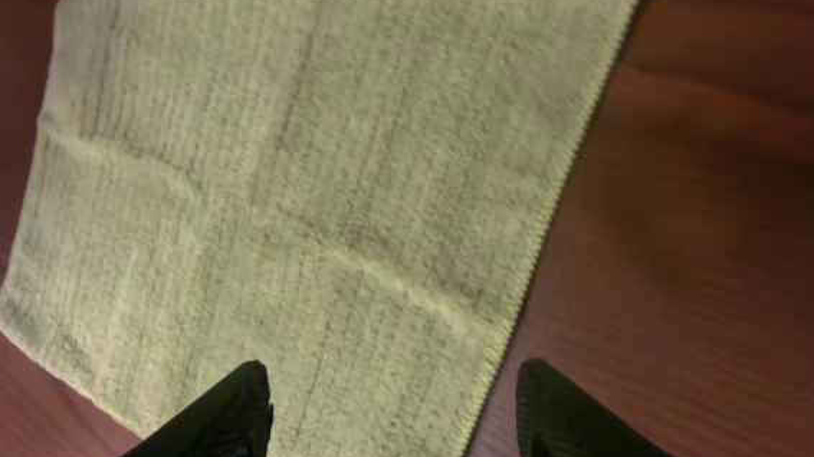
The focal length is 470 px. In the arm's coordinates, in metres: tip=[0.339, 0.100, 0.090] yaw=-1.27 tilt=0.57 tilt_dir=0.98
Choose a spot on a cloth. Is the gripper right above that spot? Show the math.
Cloth: pixel (312, 124)
Spot straight below the gripper: (481, 313)
Offset right in the image ≈ -0.078 m
Offset up in the image ≈ 0.082 m
Image right, in the arm's axes = (cos(yaw), sin(yaw)) = (cos(-1.27), sin(-1.27)) = (0.296, -0.955)
Image up, in the arm's axes = (-sin(yaw), cos(yaw)) = (0.955, 0.296)
Move = offset right × image right + offset up × image up = -0.078 × (0.296, -0.955) + 0.082 × (0.955, 0.296) = (0.055, 0.099) m
New position = tip + move = (0.339, 0.100) + (0.055, 0.099) = (0.394, 0.199) m
Distance to move = √(0.055² + 0.099²) = 0.113 m
Lined up (within 0.02 m)? 0.113 ≥ 0.02, so no
